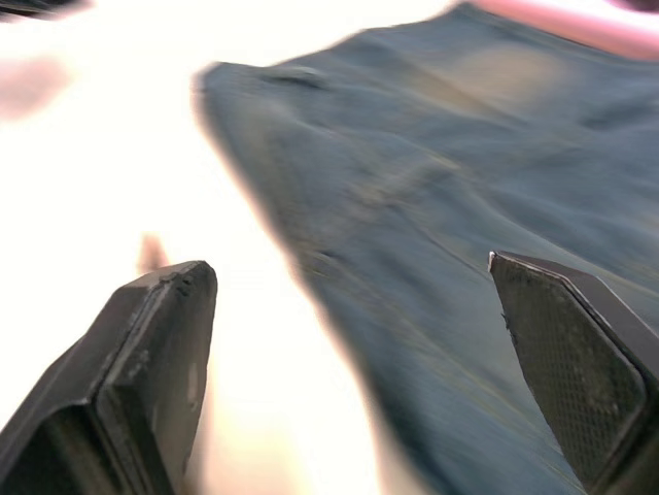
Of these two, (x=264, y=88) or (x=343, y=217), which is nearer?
(x=343, y=217)

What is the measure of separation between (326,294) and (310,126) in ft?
0.47

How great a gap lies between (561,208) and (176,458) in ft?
0.71

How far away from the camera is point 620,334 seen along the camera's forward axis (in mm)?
61

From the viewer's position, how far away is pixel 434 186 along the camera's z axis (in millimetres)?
232

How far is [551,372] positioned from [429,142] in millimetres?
213

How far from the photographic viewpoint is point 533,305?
8.2cm

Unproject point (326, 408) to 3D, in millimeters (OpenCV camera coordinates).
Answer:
(0, 67, 161)

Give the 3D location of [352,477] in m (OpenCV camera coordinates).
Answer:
(0.009, 0.084, 0.143)

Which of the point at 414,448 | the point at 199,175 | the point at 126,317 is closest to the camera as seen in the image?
the point at 126,317

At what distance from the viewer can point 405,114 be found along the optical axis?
0.30 meters

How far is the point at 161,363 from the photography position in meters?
0.06

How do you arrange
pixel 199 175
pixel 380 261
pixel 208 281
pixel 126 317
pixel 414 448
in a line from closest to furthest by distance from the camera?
pixel 126 317
pixel 208 281
pixel 414 448
pixel 380 261
pixel 199 175

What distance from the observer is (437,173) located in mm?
240

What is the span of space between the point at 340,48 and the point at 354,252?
291 mm

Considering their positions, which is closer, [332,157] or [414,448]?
[414,448]

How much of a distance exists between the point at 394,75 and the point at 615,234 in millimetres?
230

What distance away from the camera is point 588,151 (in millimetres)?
251

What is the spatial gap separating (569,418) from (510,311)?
2.7 cm

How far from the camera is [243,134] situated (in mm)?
300

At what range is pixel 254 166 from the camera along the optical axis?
0.27m

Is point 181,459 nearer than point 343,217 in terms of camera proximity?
Yes

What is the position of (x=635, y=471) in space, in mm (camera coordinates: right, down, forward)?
(45, 34, 59)
